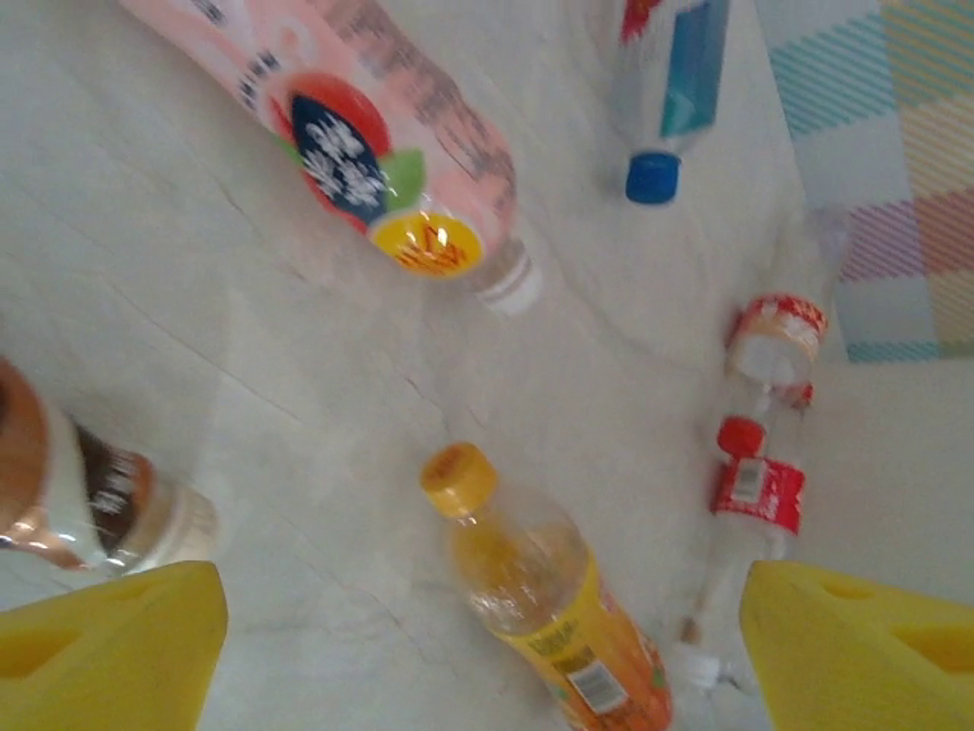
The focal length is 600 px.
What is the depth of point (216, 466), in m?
0.223
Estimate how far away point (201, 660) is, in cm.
8.7
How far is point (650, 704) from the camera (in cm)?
30.9
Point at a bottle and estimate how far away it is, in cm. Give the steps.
Location: (525, 570)
Opposite edges: (491, 631), (594, 563)
Size in the image = √((594 − 491)² + (631 − 563)²) = 123 px
True size ≈ 5.7 cm
Distance from the camera = focal length × true size ÷ size in the image = 600 × 5.7 ÷ 123 = 27.8 cm
